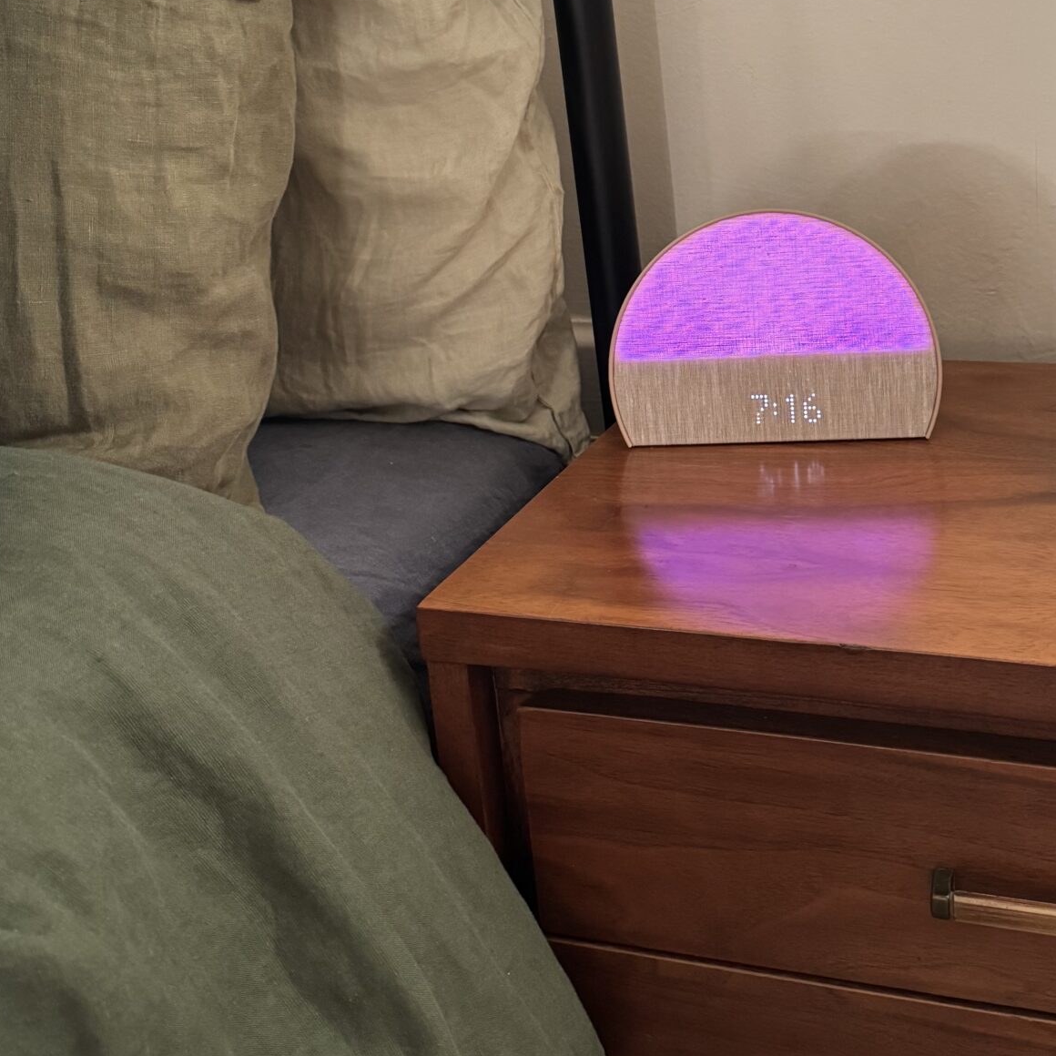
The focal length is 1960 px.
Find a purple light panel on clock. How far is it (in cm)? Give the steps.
Position in the image: (770, 297)
Opposite edges: (628, 303), (915, 292)
Span in pixels = sqrt((915 - 628)^2 + (303 - 292)^2) = 287 px
True span ≈ 16.7 cm
Distance = focal length * true span / span in pixels = 1960 * 16.7 / 287 = 114.0 cm
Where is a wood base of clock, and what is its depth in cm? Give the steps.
Position in the image: (777, 399)
Opposite edges: (614, 403), (940, 394)
Span in pixels = sqrt((940 - 614)^2 + (403 - 394)^2) = 326 px
True span ≈ 19.3 cm
Distance = focal length * true span / span in pixels = 1960 * 19.3 / 326 = 116.0 cm
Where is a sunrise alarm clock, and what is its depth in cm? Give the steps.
Position in the image: (773, 339)
Opposite edges: (614, 340), (933, 336)
Span in pixels = sqrt((933 - 614)^2 + (340 - 336)^2) = 319 px
True span ≈ 18.7 cm
Distance = focal length * true span / span in pixels = 1960 * 18.7 / 319 = 114.9 cm
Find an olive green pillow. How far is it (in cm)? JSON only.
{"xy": [134, 107], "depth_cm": 103.3}
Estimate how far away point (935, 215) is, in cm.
136.3
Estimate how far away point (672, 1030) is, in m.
1.029
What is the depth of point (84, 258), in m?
1.016
